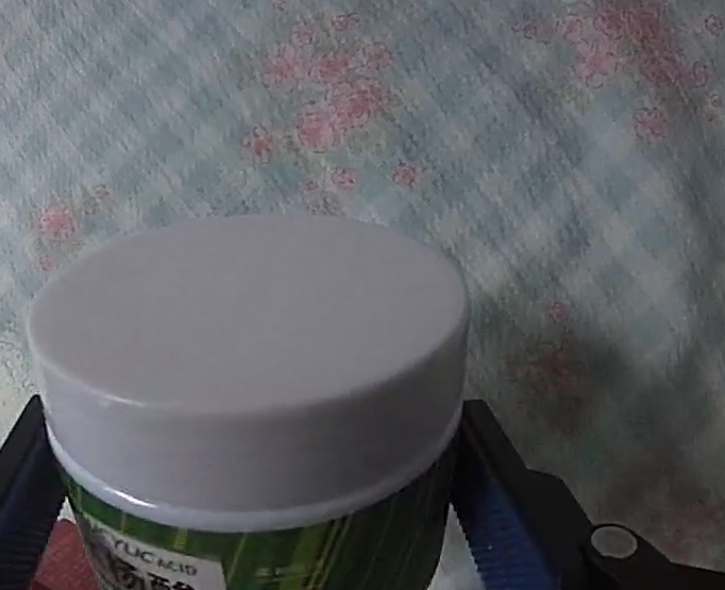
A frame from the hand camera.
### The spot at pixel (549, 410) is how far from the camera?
Close to 19.0 cm.

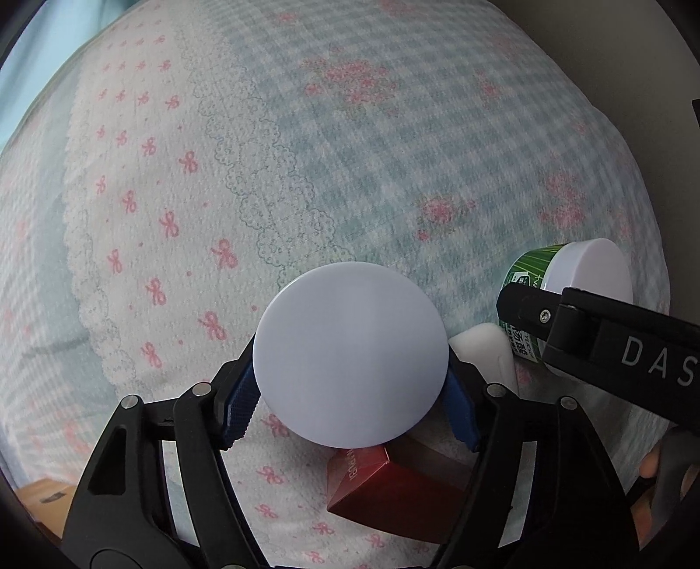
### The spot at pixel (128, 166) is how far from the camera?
Close to 12.5 cm.

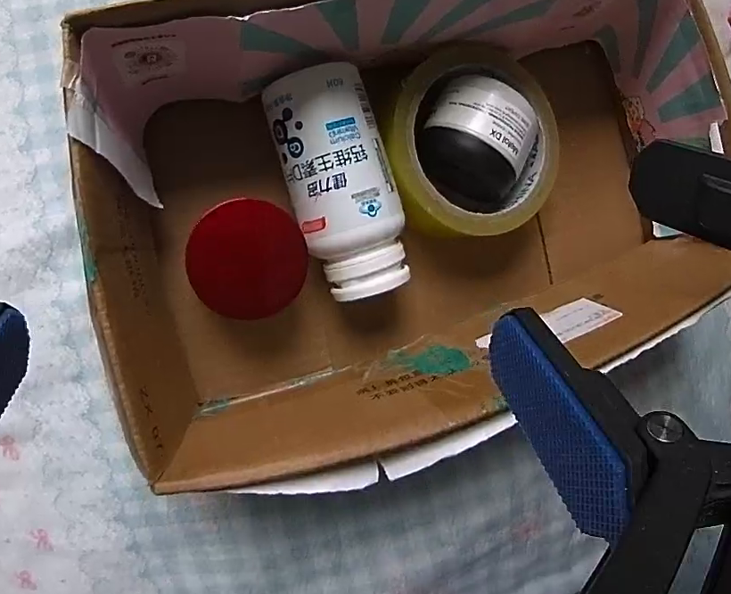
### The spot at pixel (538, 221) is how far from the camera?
Close to 31.6 cm.

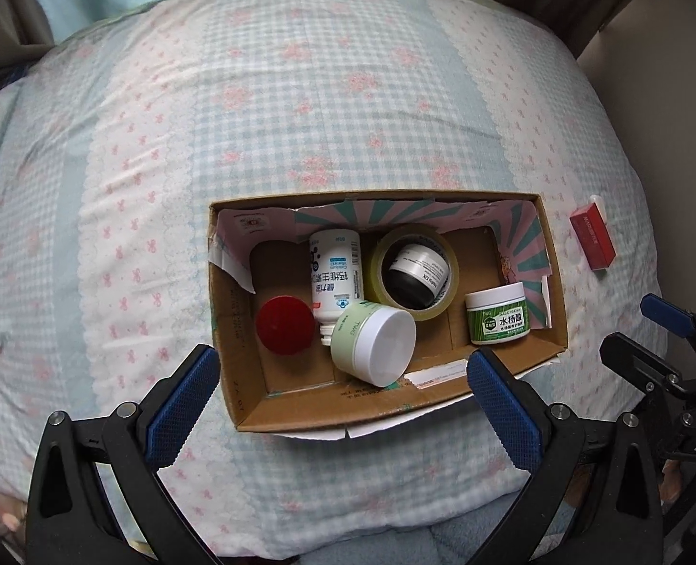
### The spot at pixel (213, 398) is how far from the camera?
Close to 27.6 cm.

